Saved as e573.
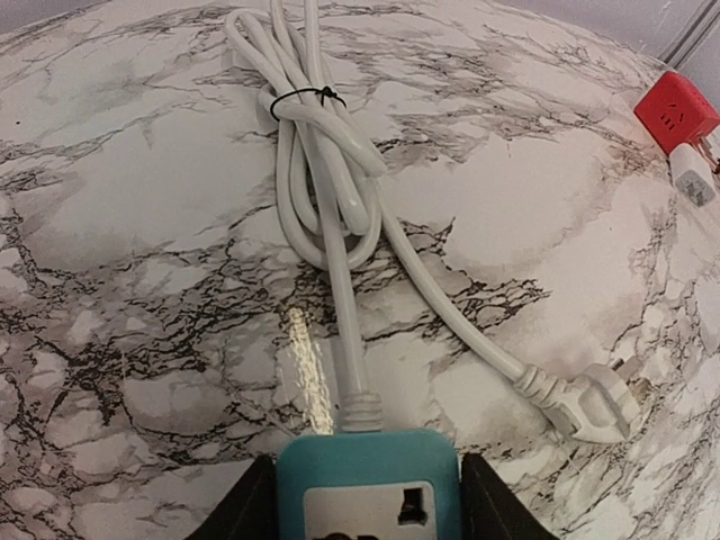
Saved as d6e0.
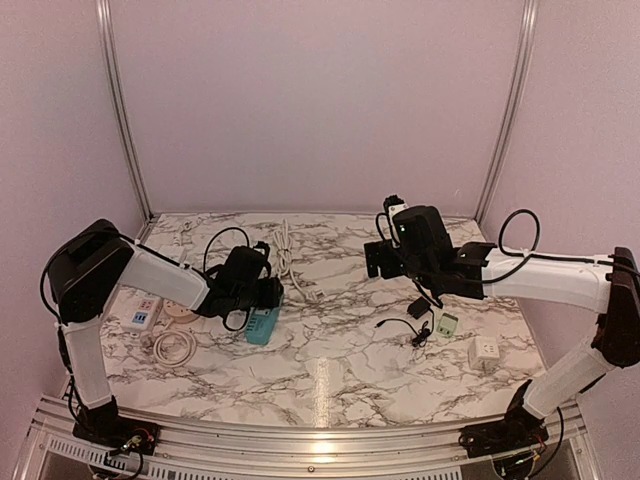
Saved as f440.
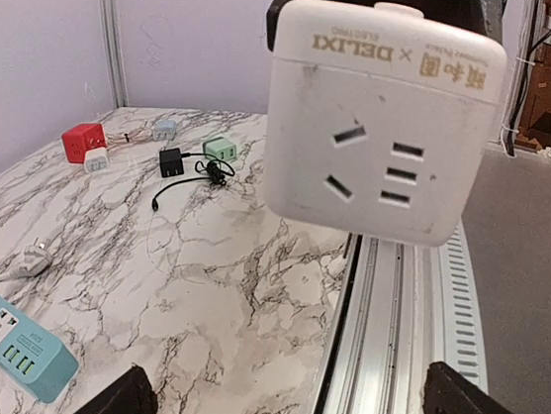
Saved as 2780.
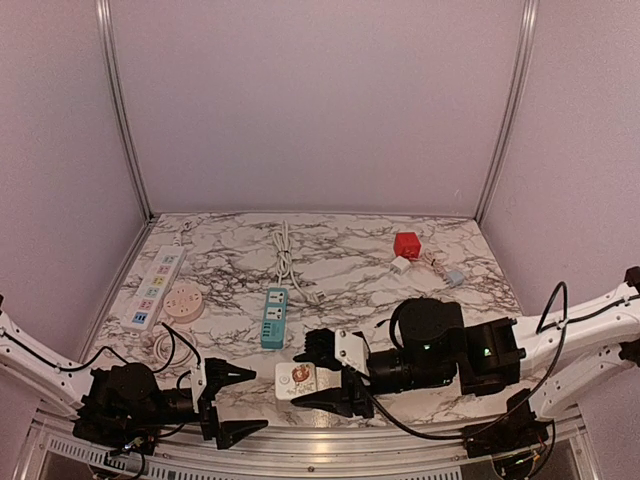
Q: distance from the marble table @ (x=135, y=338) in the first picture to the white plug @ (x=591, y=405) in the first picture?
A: 17.4 cm
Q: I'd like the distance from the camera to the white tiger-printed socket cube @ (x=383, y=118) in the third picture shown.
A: 6.9 cm
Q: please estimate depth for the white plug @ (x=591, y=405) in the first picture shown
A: 12.4 cm
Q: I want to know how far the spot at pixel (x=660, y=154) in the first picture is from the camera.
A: 26.4 cm
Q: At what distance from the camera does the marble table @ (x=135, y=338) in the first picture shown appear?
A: 12.2 cm
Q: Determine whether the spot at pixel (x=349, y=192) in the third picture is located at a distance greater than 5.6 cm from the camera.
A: yes
